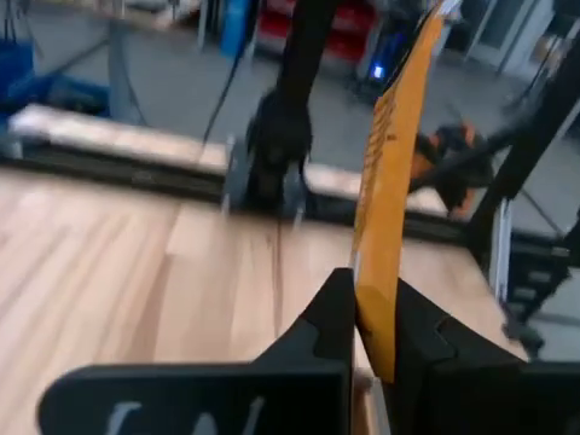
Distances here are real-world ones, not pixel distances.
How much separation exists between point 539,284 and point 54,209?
2.577ft

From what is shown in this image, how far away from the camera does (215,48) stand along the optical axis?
13.956 feet

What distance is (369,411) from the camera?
0.322 metres

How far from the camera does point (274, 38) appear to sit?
13.800 feet

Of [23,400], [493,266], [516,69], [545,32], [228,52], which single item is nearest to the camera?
[23,400]

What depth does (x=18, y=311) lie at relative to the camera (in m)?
0.392

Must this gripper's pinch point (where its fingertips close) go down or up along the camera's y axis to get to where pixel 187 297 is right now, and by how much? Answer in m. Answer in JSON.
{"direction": "down", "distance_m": 0.069}

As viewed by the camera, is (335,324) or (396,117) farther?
(396,117)

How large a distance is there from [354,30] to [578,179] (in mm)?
2740

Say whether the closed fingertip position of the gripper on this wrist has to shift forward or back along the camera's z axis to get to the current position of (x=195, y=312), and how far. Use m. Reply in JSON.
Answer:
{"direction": "forward", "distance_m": 0.323}

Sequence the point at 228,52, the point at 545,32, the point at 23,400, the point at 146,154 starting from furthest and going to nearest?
the point at 545,32, the point at 228,52, the point at 146,154, the point at 23,400

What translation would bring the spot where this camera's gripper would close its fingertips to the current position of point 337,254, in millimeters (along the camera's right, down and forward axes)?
(50, 33, 457)

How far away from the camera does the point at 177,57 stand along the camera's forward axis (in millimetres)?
3729

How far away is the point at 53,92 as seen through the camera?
2179 millimetres

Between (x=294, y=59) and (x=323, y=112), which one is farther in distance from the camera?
(x=323, y=112)

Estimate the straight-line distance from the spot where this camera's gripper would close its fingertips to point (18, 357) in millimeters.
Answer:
368

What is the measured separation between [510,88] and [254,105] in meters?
3.957

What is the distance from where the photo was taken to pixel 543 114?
19.93 inches

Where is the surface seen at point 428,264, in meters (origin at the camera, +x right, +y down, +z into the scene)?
(0.218, 0.073, 0.595)

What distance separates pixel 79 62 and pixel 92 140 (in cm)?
285.0

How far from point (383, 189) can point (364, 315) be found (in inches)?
1.15

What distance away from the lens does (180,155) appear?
0.676 metres

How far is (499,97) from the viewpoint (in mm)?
4909

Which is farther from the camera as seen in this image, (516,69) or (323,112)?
(516,69)

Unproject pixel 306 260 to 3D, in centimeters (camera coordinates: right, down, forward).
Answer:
(2.4, 5.9, 54.0)

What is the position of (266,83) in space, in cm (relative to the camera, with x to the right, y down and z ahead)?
(-20.9, -125.0, 370.8)

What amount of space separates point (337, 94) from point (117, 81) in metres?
2.484
